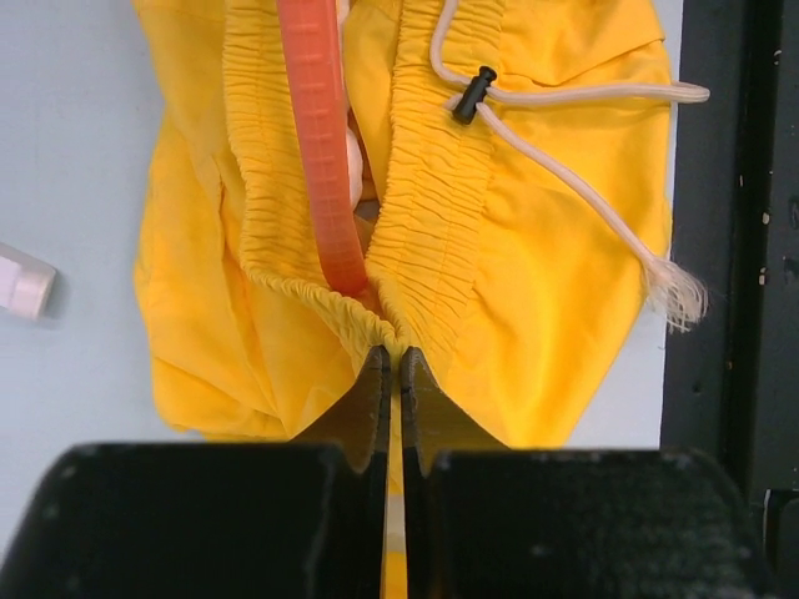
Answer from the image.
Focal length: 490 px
If the pale flat drawstring were pushed sideways toward the image's nearest edge, would it go right or left? Answer: right
When the gripper slides sideways to push the pale flat drawstring, which side of the gripper leads, right or left, from the camera's view? Answer: right
